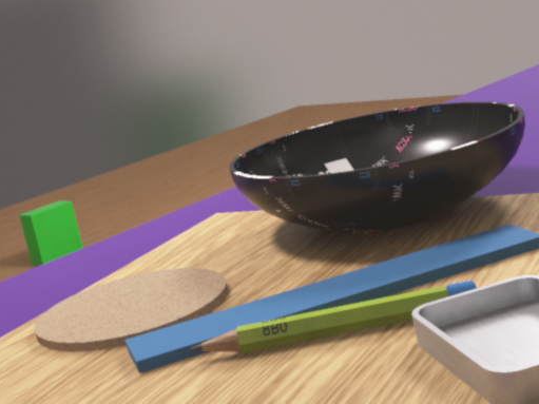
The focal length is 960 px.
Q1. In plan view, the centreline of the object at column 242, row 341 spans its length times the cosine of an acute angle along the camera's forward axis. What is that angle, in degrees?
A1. 88

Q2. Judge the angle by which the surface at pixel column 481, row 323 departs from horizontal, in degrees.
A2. 0

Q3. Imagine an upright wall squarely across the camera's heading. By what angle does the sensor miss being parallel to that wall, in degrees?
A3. 13

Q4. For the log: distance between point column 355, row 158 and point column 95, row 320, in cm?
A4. 21

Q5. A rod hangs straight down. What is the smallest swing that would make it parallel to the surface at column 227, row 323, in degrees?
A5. 90

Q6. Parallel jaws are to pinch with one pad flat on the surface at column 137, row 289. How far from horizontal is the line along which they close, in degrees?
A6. 90

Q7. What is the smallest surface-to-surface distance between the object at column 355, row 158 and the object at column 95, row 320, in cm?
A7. 4

